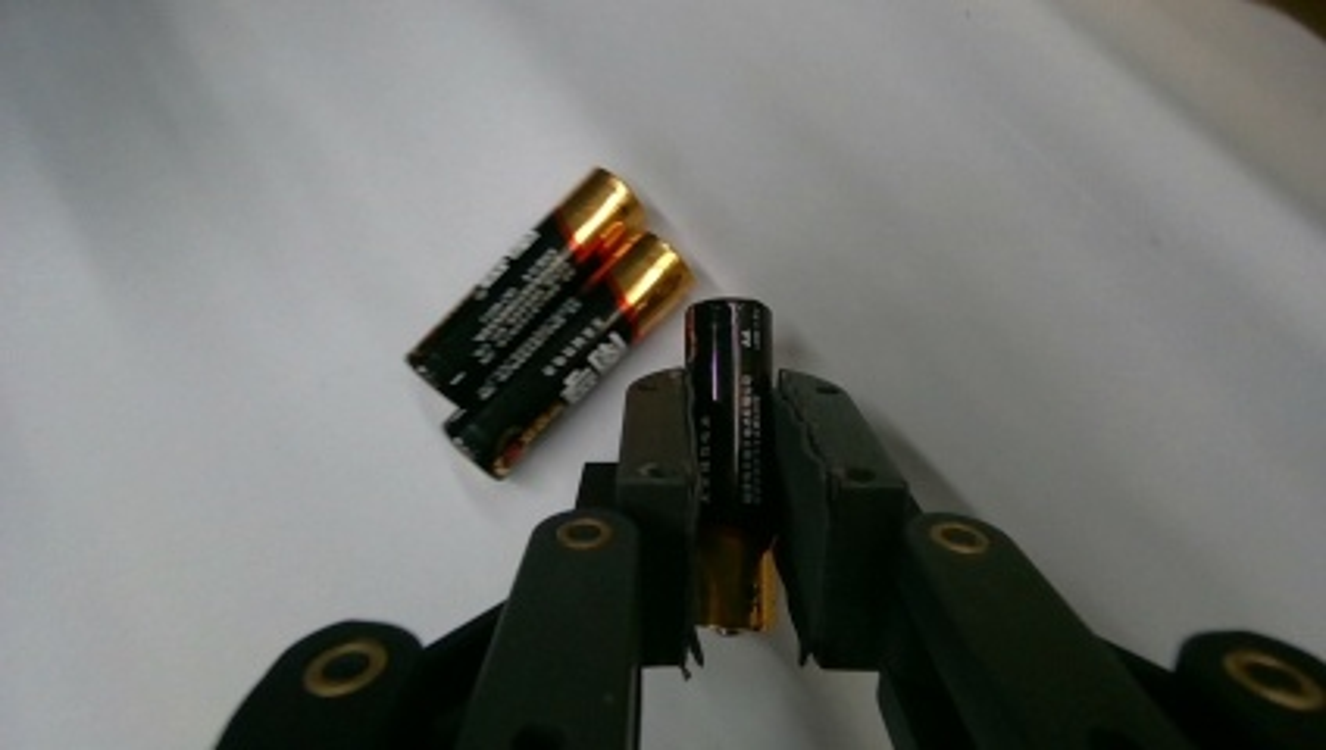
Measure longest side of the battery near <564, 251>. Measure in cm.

4.8 cm

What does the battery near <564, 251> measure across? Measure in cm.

1.2 cm

